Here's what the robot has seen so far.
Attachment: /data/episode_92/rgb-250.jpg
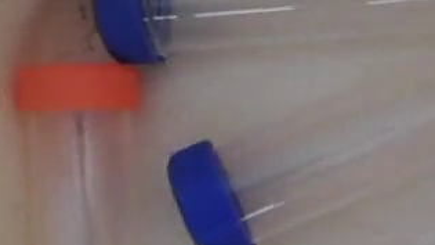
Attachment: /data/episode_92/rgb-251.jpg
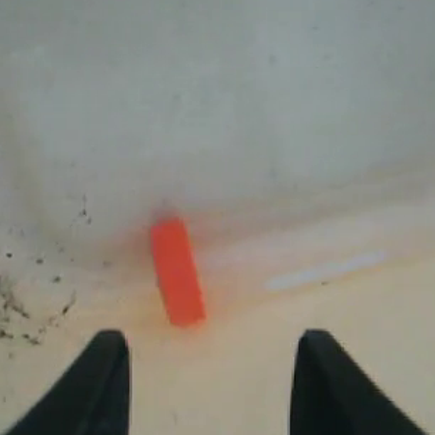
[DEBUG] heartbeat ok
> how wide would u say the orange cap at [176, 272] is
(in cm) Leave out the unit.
1.3
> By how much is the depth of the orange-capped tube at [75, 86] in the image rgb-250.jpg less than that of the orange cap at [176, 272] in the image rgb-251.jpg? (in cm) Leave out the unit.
5.0
